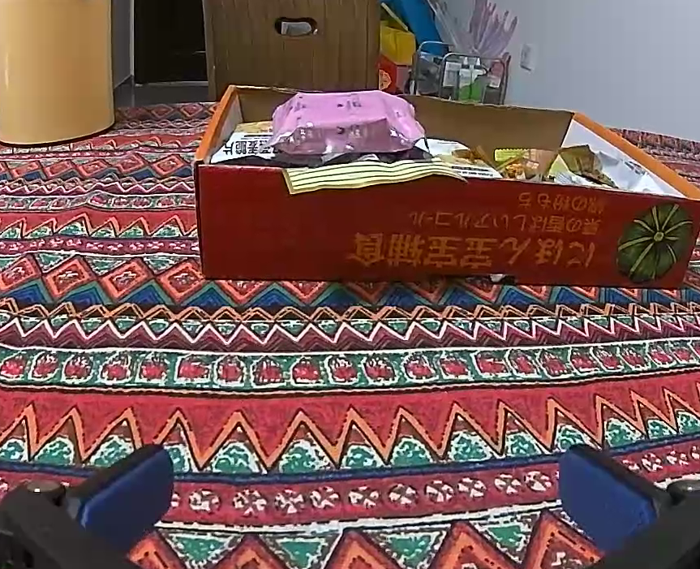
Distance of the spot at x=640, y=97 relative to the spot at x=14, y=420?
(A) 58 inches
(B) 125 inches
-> A
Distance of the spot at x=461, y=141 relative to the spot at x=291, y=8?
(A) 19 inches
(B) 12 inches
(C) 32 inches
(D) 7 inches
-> C
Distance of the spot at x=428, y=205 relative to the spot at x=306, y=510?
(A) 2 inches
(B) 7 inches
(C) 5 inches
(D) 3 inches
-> B
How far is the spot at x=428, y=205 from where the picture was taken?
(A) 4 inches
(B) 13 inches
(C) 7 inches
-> B
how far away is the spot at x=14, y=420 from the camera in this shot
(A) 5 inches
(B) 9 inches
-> B
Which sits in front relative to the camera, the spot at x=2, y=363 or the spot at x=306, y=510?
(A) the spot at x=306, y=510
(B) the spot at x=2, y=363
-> A
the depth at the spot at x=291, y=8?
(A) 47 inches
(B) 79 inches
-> A
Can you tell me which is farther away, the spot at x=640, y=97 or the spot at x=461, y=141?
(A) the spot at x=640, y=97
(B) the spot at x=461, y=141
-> A
